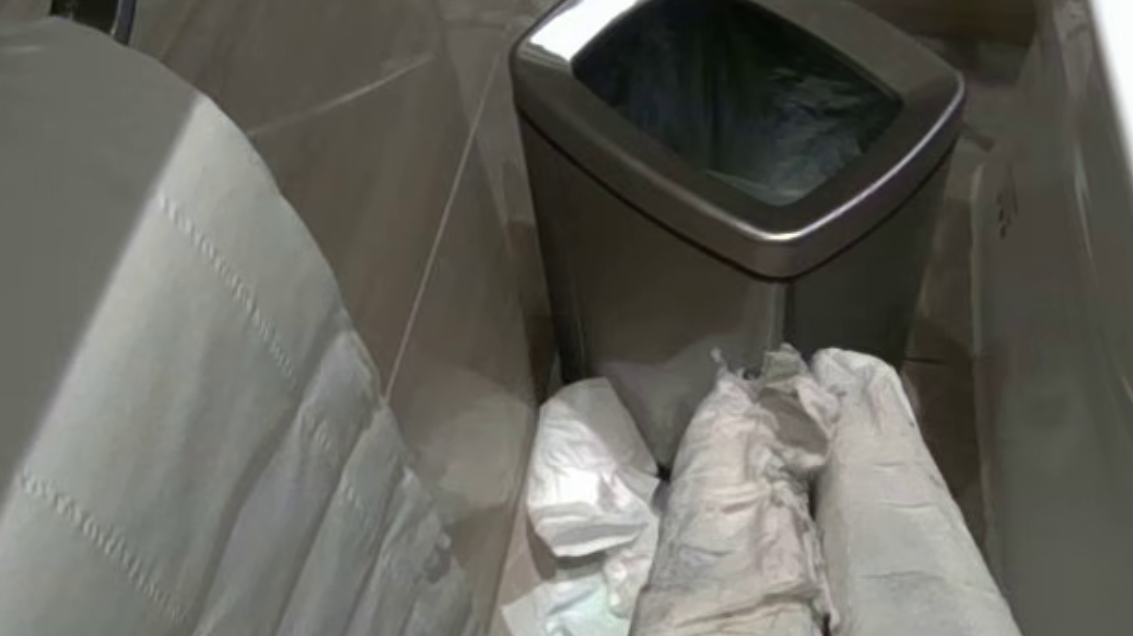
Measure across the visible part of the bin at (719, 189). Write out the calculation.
Real size: about 25.4 cm
Opposite edges: (537, 222), (950, 149)
Apparent size = sqrt((950 - 537)^2 + (222 - 149)^2) = 419 px
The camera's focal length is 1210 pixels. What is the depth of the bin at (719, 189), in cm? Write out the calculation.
Distance = focal length * real size / apparent size = 1210 * 25.4 / 419 = 73.4 cm
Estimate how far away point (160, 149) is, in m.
0.22
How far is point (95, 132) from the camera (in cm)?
21.0
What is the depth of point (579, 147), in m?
0.68
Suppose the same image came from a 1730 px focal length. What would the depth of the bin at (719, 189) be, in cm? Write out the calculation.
Distance = focal length * real size / apparent size = 1730 * 25.4 / 419 = 104.9 cm
